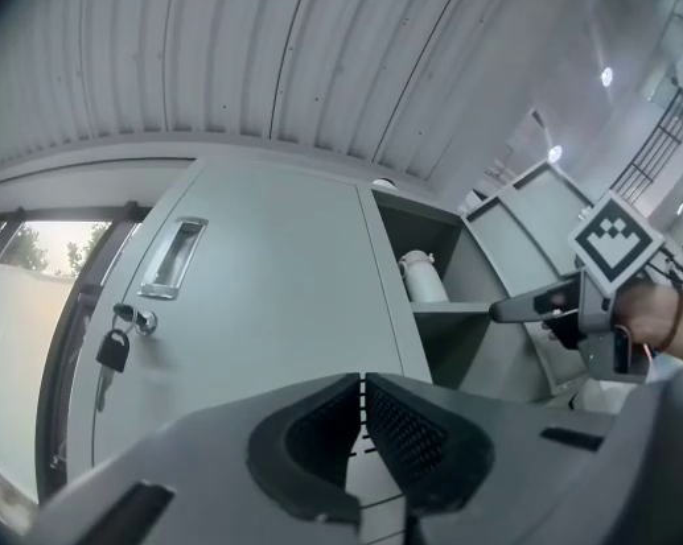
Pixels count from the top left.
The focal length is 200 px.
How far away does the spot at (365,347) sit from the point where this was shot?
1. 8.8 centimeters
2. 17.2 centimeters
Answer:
2
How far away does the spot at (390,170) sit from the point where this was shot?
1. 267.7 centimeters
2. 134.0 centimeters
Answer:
2
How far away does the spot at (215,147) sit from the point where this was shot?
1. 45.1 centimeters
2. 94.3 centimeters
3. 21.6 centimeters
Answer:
2
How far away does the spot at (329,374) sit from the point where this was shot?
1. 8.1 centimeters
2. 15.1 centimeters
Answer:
2
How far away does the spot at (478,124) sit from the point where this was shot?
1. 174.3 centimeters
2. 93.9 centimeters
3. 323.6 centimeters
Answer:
2
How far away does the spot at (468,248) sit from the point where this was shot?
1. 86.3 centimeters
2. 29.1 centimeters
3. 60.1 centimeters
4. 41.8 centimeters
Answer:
4
